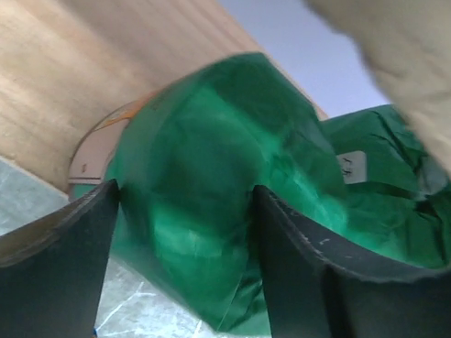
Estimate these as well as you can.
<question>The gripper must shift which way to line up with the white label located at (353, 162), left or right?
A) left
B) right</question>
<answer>B</answer>
